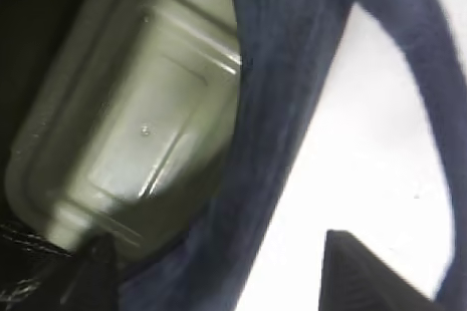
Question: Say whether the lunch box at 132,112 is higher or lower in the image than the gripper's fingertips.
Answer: higher

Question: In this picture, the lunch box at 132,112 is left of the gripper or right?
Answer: left

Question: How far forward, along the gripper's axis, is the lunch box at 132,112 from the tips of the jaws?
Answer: 12.5 cm

